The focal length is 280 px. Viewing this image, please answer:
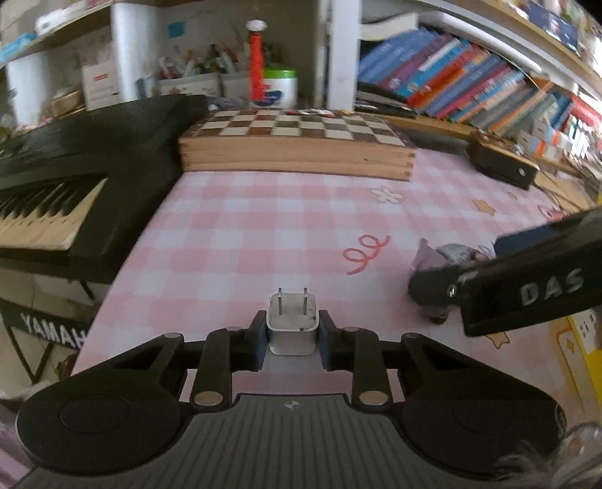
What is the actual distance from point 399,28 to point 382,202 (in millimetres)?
337

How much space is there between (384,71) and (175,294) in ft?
1.656

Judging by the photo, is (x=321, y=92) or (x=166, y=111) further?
(x=321, y=92)

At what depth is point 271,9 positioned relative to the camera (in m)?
0.481

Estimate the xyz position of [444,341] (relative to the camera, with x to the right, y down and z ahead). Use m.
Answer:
(0.102, 0.061, 0.161)

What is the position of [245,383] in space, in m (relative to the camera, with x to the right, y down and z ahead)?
(-0.025, 0.074, 0.142)

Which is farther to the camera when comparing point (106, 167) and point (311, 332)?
point (106, 167)

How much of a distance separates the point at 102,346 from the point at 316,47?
0.510 m

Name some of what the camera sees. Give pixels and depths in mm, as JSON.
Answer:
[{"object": "white plug adapter", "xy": [292, 330], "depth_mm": 120}, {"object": "pink checked tablecloth", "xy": [263, 226], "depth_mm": 247}]

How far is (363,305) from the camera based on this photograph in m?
0.185

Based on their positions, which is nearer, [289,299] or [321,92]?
[289,299]

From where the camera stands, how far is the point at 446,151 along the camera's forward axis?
1.428 ft

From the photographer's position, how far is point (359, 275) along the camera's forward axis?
8.09 inches

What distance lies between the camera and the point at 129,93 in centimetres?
44.3

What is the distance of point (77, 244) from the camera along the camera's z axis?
20.9cm

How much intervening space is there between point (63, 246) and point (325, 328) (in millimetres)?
253

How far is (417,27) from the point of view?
1.175ft

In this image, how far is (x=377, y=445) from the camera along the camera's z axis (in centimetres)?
4.5
